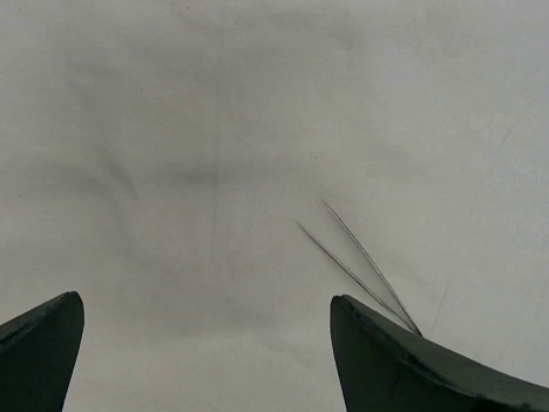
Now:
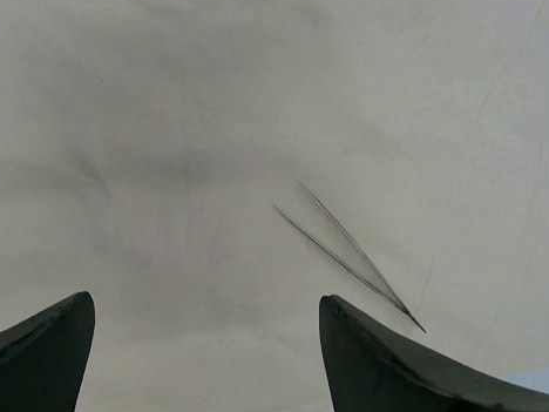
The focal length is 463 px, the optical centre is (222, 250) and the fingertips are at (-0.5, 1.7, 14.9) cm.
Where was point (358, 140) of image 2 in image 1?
[383, 163]
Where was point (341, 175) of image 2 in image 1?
[365, 196]
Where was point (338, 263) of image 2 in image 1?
[355, 281]
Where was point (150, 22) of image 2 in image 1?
[192, 38]
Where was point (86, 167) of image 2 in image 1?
[117, 171]
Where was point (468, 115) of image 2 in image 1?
[491, 146]
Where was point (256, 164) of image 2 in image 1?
[282, 180]
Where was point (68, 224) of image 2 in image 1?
[95, 226]
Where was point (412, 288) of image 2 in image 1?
[426, 310]
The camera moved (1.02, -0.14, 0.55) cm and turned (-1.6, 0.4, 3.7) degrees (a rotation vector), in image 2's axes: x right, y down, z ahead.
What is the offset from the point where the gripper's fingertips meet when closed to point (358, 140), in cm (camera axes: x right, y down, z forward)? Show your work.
Match in image 1: (383, 163)
Lens distortion: small
With the camera's turn undone = (383, 163) rotated by (1.6, -0.4, -3.7) degrees = (374, 140)
Shift in x = 374 - 358 = 16 px
Pixels from centre = 374 - 222 = 152 px
Depth = (focal length * move right - pixels from centre * move ahead) / shift = (463 * 1.02 - 152 * 0.55) / 16 = (472.26 - 83.6) / 16 = 388.66 / 16 = 24.3 cm
Right of the camera = (x - centre x) * depth / focal length = (358 - 222) * 24.3 / 463 = 7.1 cm
Down from the camera = (y - centre y) * depth / focal length = (140 - 250) * 24.3 / 463 = -5.8 cm
Offset = (right, down, depth) - fingertips = (7.1, -5.8, 24.3) - (-0.5, 1.7, 14.9) = (7.6, -7.5, 9.4) cm
Would closing now pinch that exact spot? no
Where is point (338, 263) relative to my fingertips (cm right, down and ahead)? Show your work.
Match in image 1: (355, 281)
Lens distortion: small
With the camera's turn undone = (355, 281) rotated by (1.6, -0.4, -3.7) degrees = (353, 259)
Shift in x = 353 - 338 = 15 px
Pixels from centre = 353 - 222 = 131 px
Depth = (focal length * move right - pixels from centre * move ahead) / shift = (463 * 1.02 - 131 * 0.55) / 15 = (472.26 - 72.05) / 15 = 400.21 / 15 = 26.7 cm
Right of the camera = (x - centre x) * depth / focal length = (338 - 222) * 26.7 / 463 = 6.7 cm
Down from the camera = (y - centre y) * depth / focal length = (263 - 250) * 26.7 / 463 = 0.7 cm
Offset = (right, down, depth) - fingertips = (6.7, 0.7, 26.7) - (-0.5, 1.7, 14.9) = (7.2, -1.0, 11.8) cm
Would closing now pinch that exact spot? no
